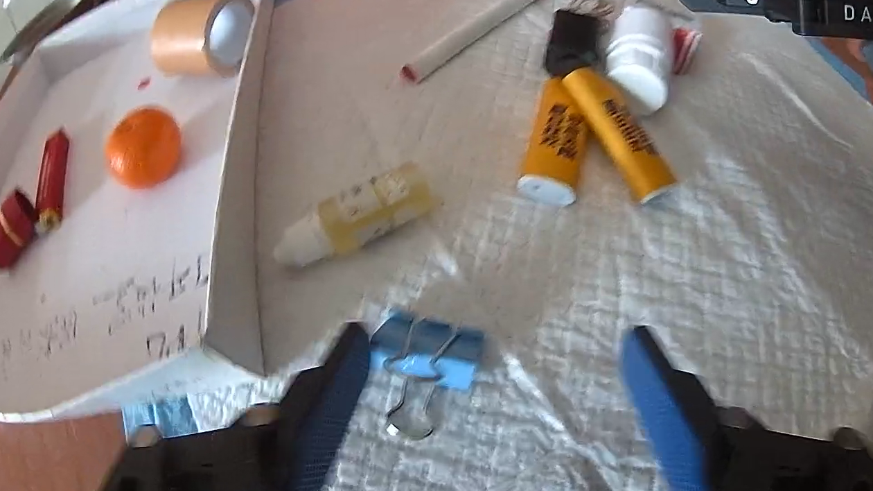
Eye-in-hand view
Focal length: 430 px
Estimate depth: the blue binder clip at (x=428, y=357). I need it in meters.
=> 0.121 meters
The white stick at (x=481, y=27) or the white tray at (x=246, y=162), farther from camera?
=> the white stick
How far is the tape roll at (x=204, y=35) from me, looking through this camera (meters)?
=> 0.162 meters
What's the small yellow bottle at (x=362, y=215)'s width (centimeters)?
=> 2.1 centimeters
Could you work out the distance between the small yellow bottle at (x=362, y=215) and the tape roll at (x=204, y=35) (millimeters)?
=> 138 millimeters
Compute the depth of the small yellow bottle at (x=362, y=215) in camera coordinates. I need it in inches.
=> 5.6 inches
